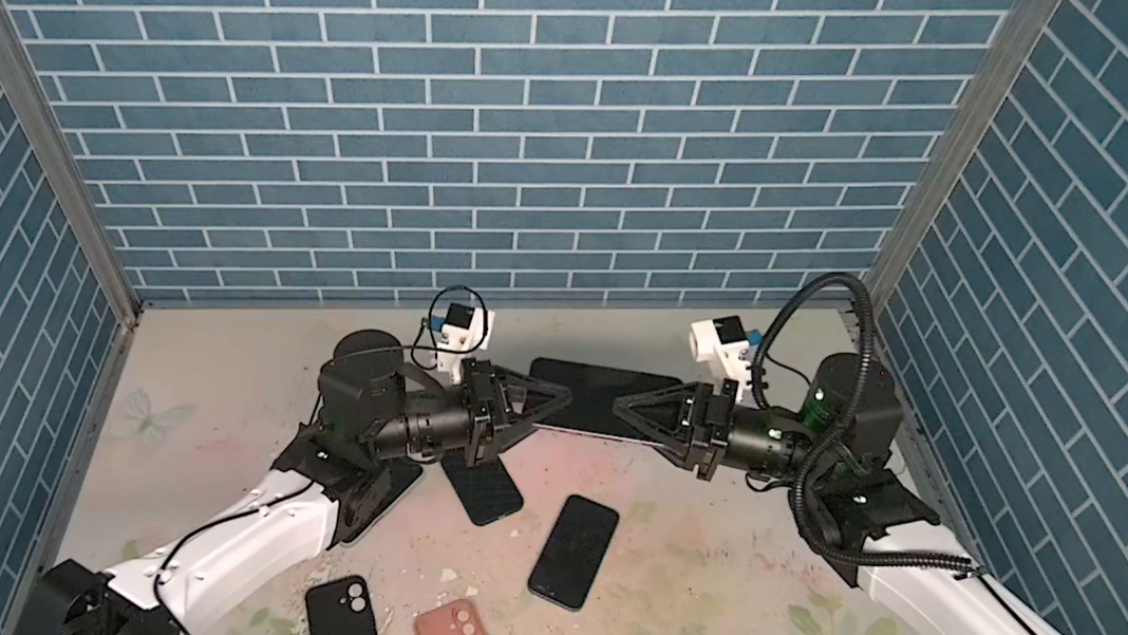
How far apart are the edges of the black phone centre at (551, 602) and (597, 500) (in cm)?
14.9
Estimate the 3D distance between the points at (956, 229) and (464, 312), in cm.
75.5
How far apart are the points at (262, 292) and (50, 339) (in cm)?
32.1
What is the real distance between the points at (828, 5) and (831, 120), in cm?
16.4
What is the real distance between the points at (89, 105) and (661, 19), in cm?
72.5
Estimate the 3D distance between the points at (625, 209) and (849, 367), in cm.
57.1
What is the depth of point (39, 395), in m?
1.026
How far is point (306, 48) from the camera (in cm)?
94.3
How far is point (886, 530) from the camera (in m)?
0.581
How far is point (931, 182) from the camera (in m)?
1.077
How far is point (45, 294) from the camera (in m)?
1.055
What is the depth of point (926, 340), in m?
1.135
